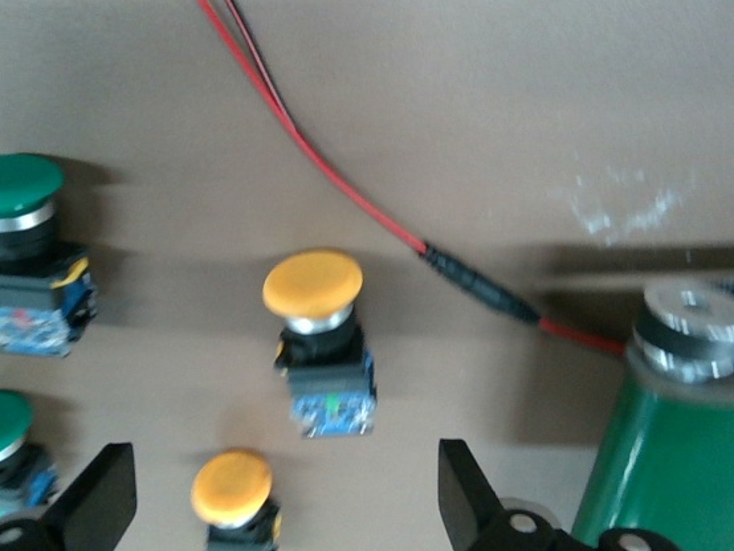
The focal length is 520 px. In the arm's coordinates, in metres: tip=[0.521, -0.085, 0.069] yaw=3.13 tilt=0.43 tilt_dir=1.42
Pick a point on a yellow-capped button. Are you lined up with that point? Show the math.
Yellow-capped button: at (313, 284)
Where the gripper would land: (303, 350)
Gap right in the image ≈ 0.005 m
Gap up in the image ≈ 0.028 m
Image right, in the arm's axes = (cos(yaw), sin(yaw)) = (cos(3.13), sin(3.13)) = (-1.000, 0.012)
Image up, in the arm's axes = (-sin(yaw), cos(yaw)) = (-0.012, -1.000)
Move = gap right × image right + gap up × image up = 0.005 × (-1.000, 0.012) + 0.028 × (-0.012, -1.000) = (-0.005, -0.028) m
New position = tip + move = (0.521, -0.085) + (-0.005, -0.028) = (0.516, -0.113) m
Distance to move = √((-0.005)² + (-0.028)²) = 0.028 m
Lined up (within 0.02 m)? 0.028 ≥ 0.02, so no
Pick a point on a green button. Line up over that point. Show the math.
Green button: at (1, 186)
Where the gripper would land: (303, 350)
Gap right in the image ≈ -0.106 m
Gap up in the image ≈ 0.070 m
Image right, in the arm's axes = (cos(yaw), sin(yaw)) = (cos(3.13), sin(3.13)) = (-1.000, 0.012)
Image up, in the arm's axes = (-sin(yaw), cos(yaw)) = (-0.012, -1.000)
Move = gap right × image right + gap up × image up = -0.106 × (-1.000, 0.012) + 0.070 × (-0.012, -1.000) = (0.105, -0.071) m
New position = tip + move = (0.521, -0.085) + (0.105, -0.071) = (0.626, -0.156) m
Distance to move = √(0.105² + (-0.071)²) = 0.127 m
Lined up before moving (within 0.02 m)? 0.127 ≥ 0.02, so no
